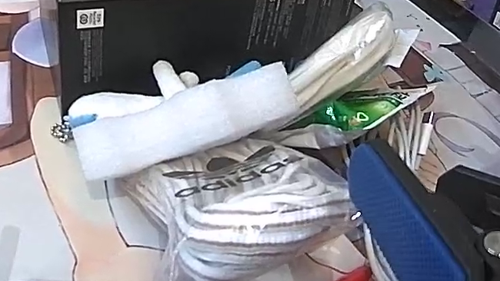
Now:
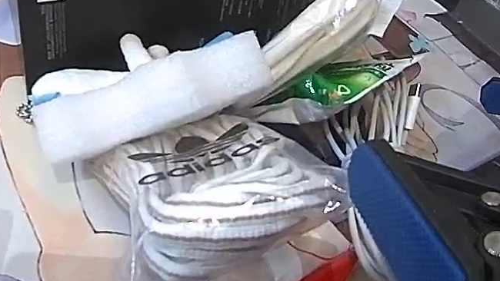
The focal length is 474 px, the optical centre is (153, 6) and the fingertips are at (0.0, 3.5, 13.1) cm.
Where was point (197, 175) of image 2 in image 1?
[228, 189]
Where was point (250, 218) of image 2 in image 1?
[279, 225]
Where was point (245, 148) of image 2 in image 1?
[273, 166]
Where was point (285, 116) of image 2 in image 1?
[307, 140]
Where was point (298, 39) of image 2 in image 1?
[321, 68]
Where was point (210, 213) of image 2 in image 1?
[243, 221]
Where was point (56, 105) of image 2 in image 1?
[95, 127]
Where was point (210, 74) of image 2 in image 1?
[242, 102]
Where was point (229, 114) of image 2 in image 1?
[256, 137]
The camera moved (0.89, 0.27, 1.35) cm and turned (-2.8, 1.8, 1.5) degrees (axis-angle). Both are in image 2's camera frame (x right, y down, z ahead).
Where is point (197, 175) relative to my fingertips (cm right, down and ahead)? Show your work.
Match in image 1: (228, 189)
Lens distortion: too large to triangulate
Depth ~ 13.0 cm
Right of the camera ~ 1.3 cm
Down from the camera ~ 4.9 cm
From the fingertips = (right, down, depth) - fingertips = (1.3, 4.9, 13.0) - (0.0, 3.5, 13.1) = (1.3, 1.4, -0.1) cm
Between the fingers? maybe
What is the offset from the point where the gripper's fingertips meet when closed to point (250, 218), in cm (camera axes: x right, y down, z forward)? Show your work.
Match in image 1: (279, 225)
Lens distortion: too large to triangulate
Depth ~ 11.4 cm
Right of the camera ~ 2.6 cm
Down from the camera ~ 5.6 cm
From the fingertips = (right, down, depth) - fingertips = (2.6, 5.6, 11.4) - (0.0, 3.5, 13.1) = (2.6, 2.1, -1.7) cm
Between the fingers? maybe
